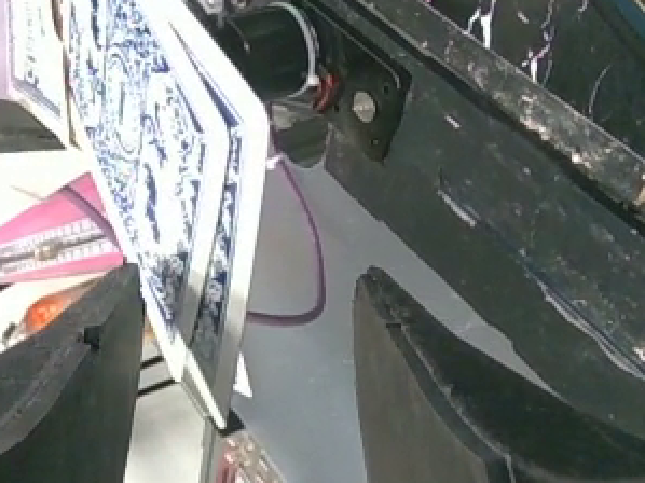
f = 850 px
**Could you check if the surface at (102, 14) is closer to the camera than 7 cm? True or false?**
false

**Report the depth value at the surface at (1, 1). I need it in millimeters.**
754

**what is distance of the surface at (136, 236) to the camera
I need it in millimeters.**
161

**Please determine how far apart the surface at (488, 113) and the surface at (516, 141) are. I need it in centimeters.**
2.3

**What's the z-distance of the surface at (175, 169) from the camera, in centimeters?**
13.5

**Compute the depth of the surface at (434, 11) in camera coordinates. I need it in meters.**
0.473

